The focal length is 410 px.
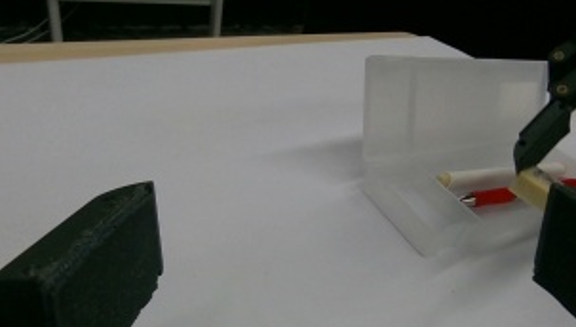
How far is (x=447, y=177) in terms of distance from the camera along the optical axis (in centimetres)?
30.0

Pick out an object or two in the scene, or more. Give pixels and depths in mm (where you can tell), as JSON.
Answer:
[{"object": "open clear plastic case", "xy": [441, 103]}, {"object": "white pen", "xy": [480, 175], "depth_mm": 310}, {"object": "eraser", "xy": [531, 185], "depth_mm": 196}, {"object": "red pen", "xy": [491, 198], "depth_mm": 292}]

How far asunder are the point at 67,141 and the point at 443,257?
0.833 feet

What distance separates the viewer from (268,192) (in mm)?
271

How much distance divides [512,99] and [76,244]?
1.211ft

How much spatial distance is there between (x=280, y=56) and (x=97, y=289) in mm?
441

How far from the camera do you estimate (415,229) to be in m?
0.25

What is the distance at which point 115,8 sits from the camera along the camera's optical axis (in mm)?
2160

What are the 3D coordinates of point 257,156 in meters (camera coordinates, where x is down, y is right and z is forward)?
(-0.005, -0.022, 0.304)

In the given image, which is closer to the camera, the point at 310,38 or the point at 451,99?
the point at 451,99

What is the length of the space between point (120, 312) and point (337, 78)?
0.41 m

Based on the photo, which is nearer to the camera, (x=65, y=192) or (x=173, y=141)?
(x=65, y=192)

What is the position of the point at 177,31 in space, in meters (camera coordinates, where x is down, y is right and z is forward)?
(-0.733, -0.607, 2.340)

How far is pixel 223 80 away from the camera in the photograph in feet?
1.31

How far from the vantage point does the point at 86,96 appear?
33.5 centimetres

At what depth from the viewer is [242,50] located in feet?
1.56

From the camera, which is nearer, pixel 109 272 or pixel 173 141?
pixel 109 272

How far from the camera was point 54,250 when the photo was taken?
64mm
